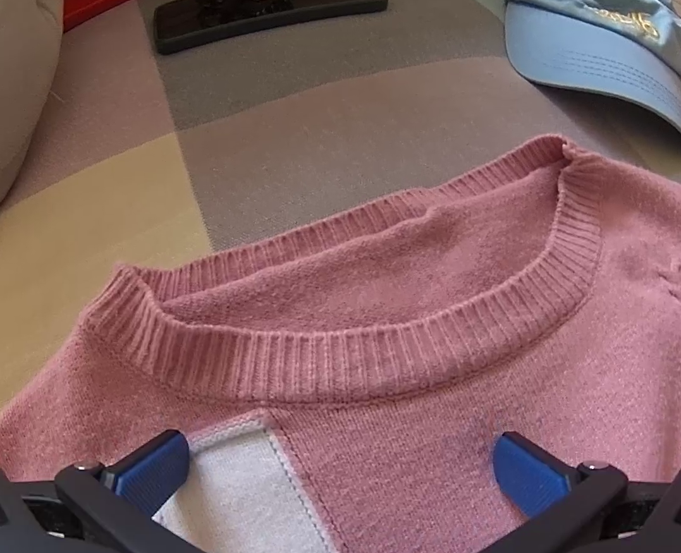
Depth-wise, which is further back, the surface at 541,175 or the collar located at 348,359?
The surface at 541,175
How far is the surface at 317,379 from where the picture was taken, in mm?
151 mm
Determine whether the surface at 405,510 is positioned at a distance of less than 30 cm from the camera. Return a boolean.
True
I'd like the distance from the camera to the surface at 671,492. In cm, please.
7.3 cm
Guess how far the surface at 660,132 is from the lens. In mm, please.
249 mm
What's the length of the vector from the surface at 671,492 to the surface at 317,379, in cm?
11.0 cm
